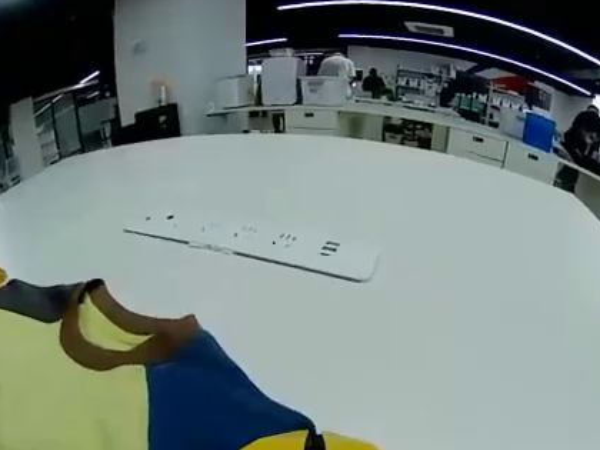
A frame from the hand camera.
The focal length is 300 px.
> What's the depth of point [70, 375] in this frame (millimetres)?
135 millimeters.
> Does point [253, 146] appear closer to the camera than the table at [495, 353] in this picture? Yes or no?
No.
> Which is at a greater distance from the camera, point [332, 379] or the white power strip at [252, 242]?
The white power strip at [252, 242].
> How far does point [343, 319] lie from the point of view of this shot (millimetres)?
191 millimeters.
